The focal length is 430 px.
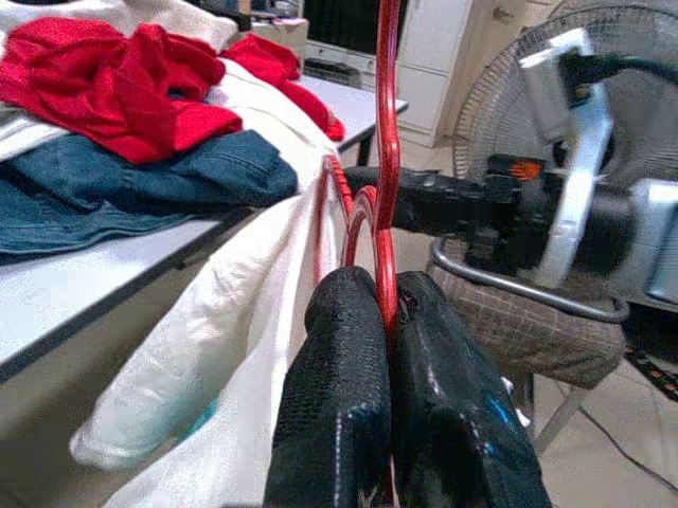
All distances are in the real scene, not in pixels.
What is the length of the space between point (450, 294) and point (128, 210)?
0.70m

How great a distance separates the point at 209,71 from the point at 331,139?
22.8 cm

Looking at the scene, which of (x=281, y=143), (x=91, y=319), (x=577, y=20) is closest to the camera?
(x=91, y=319)

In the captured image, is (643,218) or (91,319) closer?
(643,218)

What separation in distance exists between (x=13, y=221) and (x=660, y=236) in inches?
17.76

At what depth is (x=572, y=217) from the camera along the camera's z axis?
0.19 m

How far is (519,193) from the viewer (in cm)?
19.5

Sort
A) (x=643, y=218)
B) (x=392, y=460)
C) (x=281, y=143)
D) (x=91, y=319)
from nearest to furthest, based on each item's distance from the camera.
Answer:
(x=392, y=460), (x=643, y=218), (x=91, y=319), (x=281, y=143)

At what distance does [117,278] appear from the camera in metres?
0.34

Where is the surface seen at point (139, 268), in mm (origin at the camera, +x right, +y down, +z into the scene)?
(-172, 12, 358)

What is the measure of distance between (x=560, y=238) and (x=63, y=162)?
0.41 m

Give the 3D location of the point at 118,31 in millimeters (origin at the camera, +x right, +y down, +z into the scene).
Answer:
(-267, -265, 503)

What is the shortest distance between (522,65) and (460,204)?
6.7cm

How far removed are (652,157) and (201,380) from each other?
2.713 feet

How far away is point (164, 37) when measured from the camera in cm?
44.6

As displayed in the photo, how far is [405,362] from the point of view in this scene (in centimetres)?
6.6

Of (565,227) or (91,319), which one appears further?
(91,319)

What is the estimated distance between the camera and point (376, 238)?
0.08 meters

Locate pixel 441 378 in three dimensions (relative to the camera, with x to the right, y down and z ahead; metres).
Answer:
(0.014, 0.017, 0.060)

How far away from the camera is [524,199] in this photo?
7.63 inches

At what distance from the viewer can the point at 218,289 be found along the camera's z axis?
0.972ft

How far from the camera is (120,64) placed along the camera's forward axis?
0.43 m
